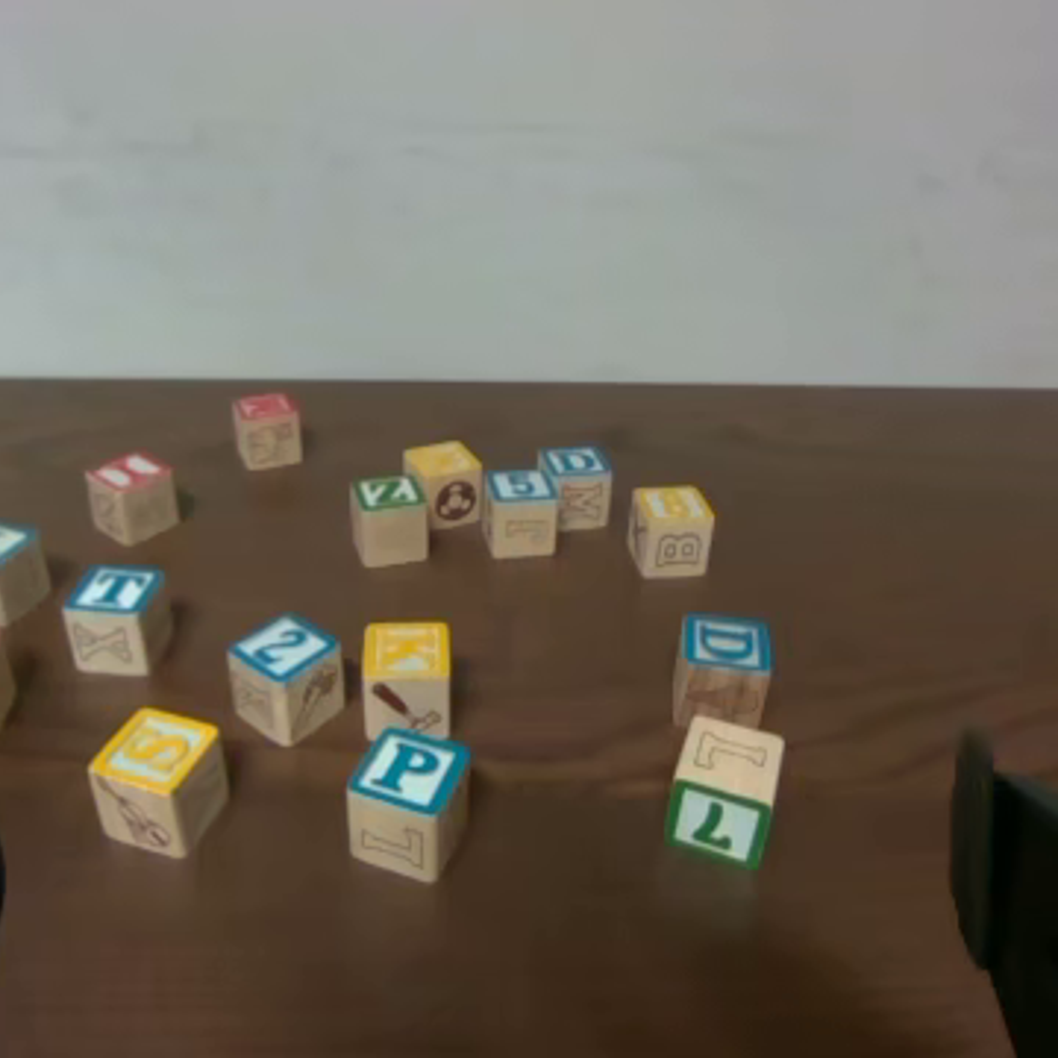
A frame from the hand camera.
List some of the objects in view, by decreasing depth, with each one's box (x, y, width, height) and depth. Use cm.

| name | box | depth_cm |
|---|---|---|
| wooden alphabet block | [232, 394, 71, 76] | 50.7 |
| wooden alphabet block | [541, 447, 70, 85] | 45.6 |
| wooden alphabet block | [403, 441, 79, 88] | 45.4 |
| wooden alphabet block | [85, 453, 94, 94] | 44.2 |
| wooden alphabet block | [350, 476, 79, 91] | 43.1 |
| wooden alphabet block | [629, 485, 85, 94] | 42.7 |
| wooden alphabet block | [65, 567, 108, 109] | 35.6 |
| wooden alphabet block | [673, 614, 100, 115] | 33.8 |
| wooden alphabet block | [361, 623, 92, 115] | 33.2 |
| wooden alphabet block | [229, 614, 115, 132] | 32.6 |
| wooden alphabet block | [667, 717, 118, 153] | 29.5 |
| wooden alphabet block | [88, 708, 141, 150] | 28.4 |
| wooden alphabet block | [347, 729, 123, 153] | 28.2 |

